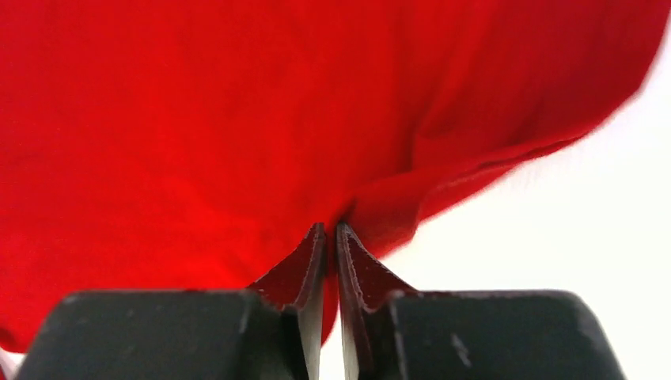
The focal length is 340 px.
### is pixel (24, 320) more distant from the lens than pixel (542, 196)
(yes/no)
Yes.

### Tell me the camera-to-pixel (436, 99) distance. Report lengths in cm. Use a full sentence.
Pixel (436, 99) has a depth from the camera of 15.5cm.

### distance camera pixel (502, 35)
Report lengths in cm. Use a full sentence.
Relative to the camera, pixel (502, 35) sits at a depth of 14.3cm.

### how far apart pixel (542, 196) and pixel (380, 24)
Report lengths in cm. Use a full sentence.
The straight-line distance between pixel (542, 196) and pixel (380, 24) is 11.1cm.

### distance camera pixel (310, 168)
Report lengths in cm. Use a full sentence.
The z-distance from the camera to pixel (310, 168) is 17.2cm.

